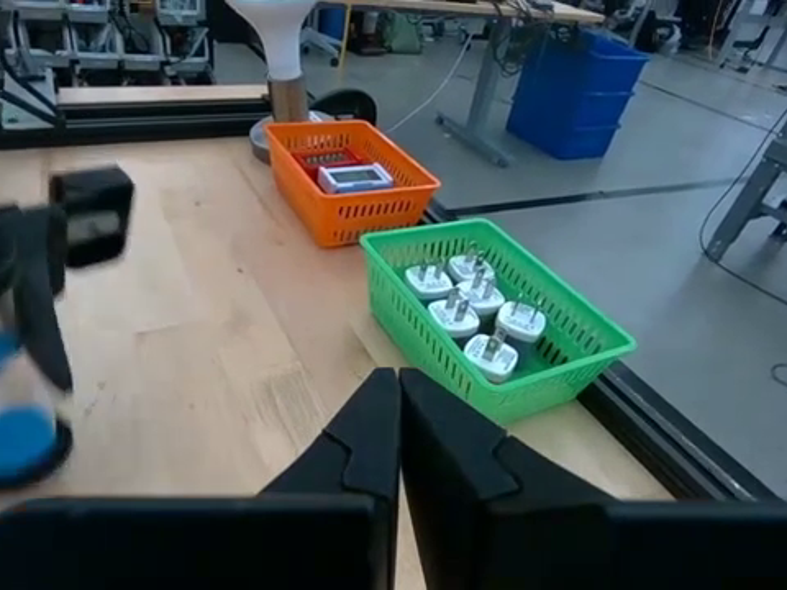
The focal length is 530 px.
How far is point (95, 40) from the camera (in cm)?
190.9
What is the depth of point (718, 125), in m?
4.01
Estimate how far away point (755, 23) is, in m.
4.92
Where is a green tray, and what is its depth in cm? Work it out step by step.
Position in the image: (582, 343)
Edge pixels: (380, 233), (576, 395)
Size in pixels = √((576 − 380)² + (395 − 233)²) = 254 px
Physical size ≈ 16.4 cm
Depth = focal length × physical size / size in pixels = 530 × 16.4 / 254 = 34.2 cm
